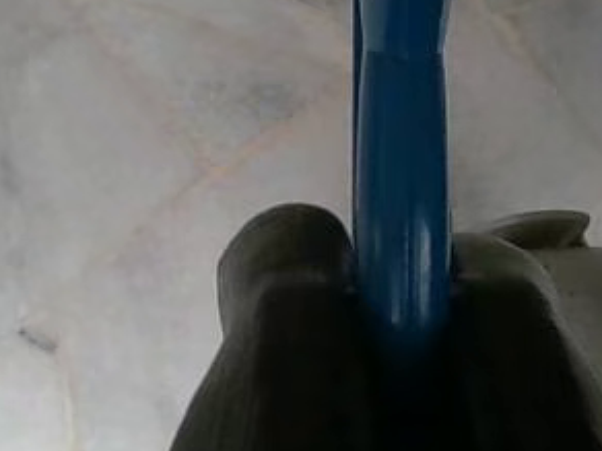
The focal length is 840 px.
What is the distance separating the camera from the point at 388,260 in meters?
0.074

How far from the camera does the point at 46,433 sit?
67.9cm

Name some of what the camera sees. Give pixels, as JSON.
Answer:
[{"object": "blue hanger", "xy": [403, 87]}]

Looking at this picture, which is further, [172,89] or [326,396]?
[172,89]

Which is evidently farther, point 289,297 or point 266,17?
point 266,17

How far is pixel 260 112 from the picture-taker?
2.099ft

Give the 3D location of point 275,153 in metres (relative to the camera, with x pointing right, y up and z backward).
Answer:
(-0.019, 0.056, -0.641)

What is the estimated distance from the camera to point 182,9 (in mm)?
638

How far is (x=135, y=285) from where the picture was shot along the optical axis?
661 mm

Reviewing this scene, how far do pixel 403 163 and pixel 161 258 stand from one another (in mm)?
595

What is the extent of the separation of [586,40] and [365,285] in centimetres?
60.4

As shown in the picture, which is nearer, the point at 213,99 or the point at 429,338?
the point at 429,338

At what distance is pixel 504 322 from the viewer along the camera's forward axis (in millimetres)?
74

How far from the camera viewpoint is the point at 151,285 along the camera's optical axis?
2.162 feet

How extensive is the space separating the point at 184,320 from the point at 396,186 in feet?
1.967

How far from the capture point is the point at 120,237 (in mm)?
659

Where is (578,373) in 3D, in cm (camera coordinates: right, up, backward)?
(2.3, -1.2, -7.0)

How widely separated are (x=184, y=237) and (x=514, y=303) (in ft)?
1.925
